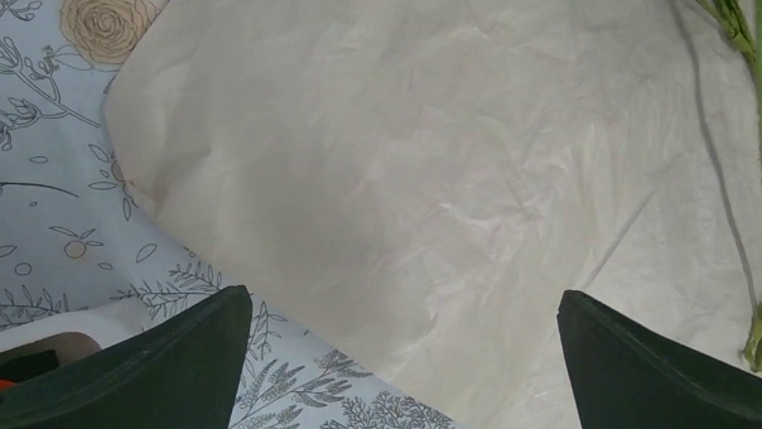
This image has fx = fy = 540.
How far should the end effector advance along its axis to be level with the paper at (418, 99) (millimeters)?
Close to 148 mm.

